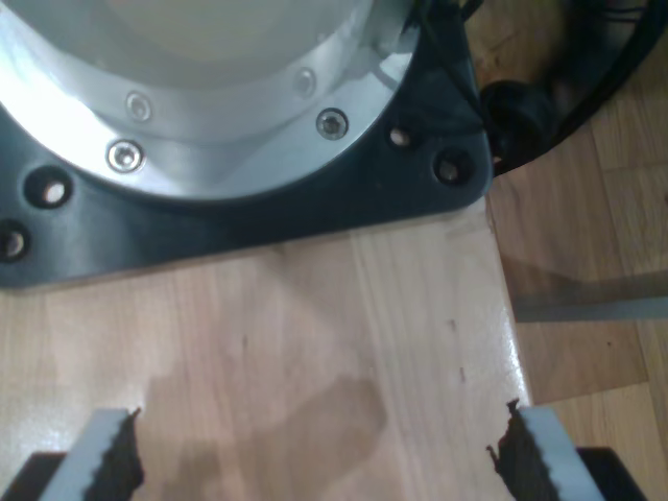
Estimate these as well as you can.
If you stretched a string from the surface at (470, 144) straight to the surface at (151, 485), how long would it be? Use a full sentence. The 3D distance between the surface at (470, 144) and the surface at (151, 485) comes to 0.13 meters.
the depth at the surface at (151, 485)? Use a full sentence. The distance from the camera to the surface at (151, 485) comes out to 0.17 meters.
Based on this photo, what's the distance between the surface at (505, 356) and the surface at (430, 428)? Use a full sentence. distance from the surface at (505, 356) to the surface at (430, 428) is roughly 0.03 meters
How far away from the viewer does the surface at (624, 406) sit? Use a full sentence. The camera sees the surface at (624, 406) at a depth of 0.92 meters.
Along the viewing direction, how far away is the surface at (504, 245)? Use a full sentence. The surface at (504, 245) sits 0.94 meters from the camera.
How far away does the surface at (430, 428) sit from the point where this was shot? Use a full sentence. From the viewpoint of this photo, the surface at (430, 428) is 0.18 meters away.
